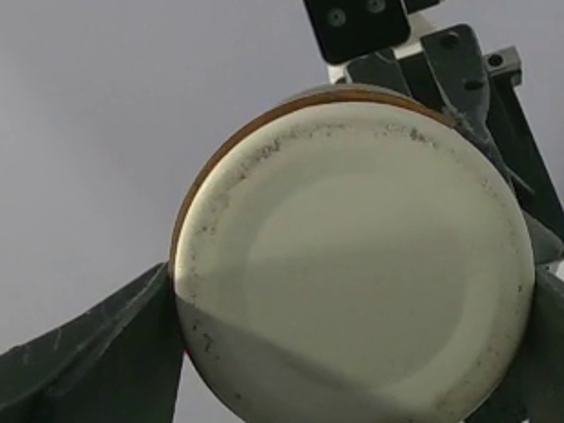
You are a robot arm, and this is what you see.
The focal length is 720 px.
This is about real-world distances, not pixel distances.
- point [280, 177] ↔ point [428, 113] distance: 0.03 meters
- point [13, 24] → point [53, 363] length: 0.65 meters
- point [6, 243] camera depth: 0.72 meters
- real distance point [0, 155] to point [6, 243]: 0.08 meters
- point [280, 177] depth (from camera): 0.12 meters
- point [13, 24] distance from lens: 0.68 meters
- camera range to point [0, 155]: 0.70 meters
